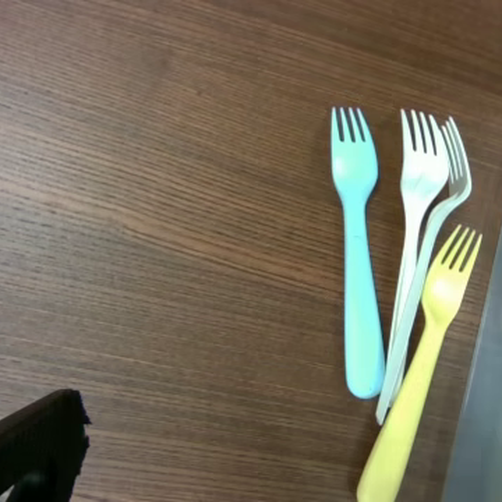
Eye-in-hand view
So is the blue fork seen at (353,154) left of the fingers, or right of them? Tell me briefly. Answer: Should be right.
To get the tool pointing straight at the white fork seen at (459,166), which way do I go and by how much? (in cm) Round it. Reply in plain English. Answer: 9 cm right and 0 cm up to line up with the white fork seen at (459,166).
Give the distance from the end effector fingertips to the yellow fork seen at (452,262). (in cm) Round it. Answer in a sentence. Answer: I estimate 19 cm.
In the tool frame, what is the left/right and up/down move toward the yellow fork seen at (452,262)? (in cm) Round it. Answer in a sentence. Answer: To line the gripper up with the yellow fork seen at (452,262) in its own frame, it should move 8 cm right and 5 cm down.
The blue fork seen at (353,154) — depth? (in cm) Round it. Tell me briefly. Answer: Approximately 24 cm.
